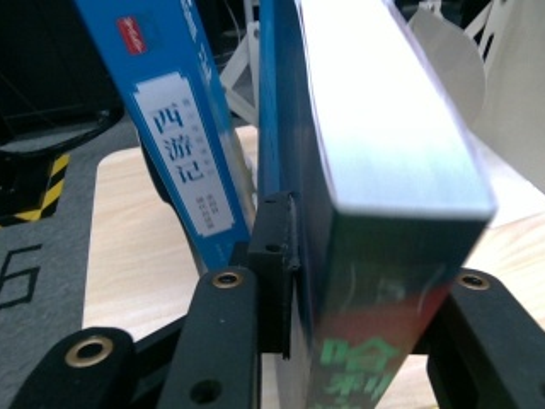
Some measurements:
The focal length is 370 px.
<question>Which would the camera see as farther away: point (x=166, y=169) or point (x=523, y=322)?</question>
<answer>Point (x=166, y=169)</answer>
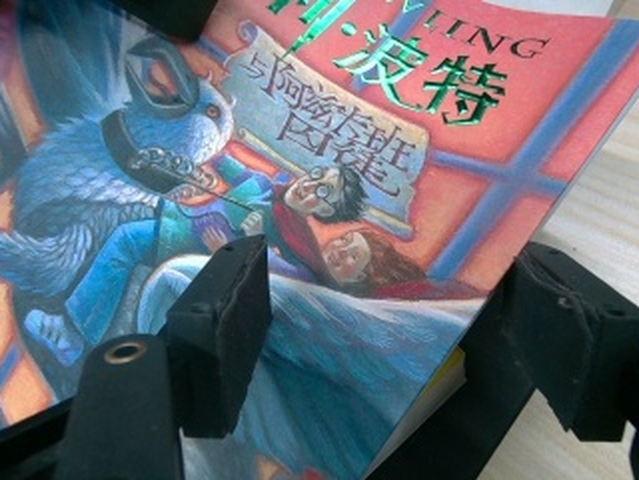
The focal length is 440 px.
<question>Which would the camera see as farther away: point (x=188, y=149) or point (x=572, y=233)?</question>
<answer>Point (x=572, y=233)</answer>
